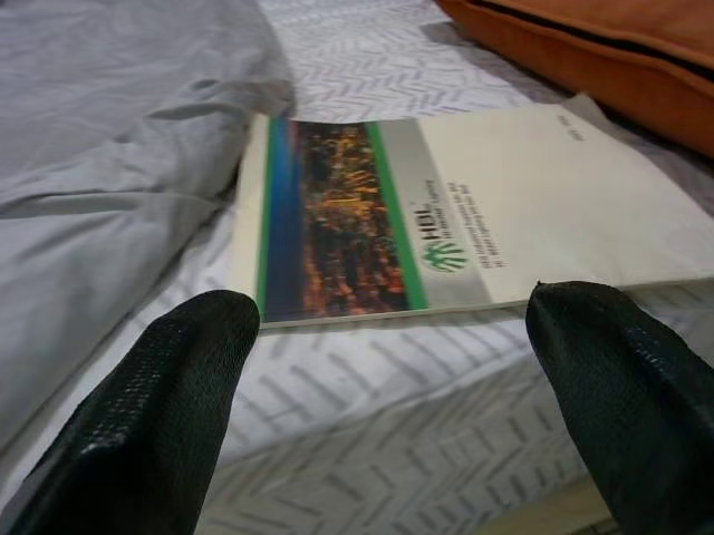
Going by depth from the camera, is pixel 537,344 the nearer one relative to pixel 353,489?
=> yes
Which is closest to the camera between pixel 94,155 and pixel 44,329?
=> pixel 44,329
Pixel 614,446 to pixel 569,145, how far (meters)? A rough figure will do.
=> 0.30 metres
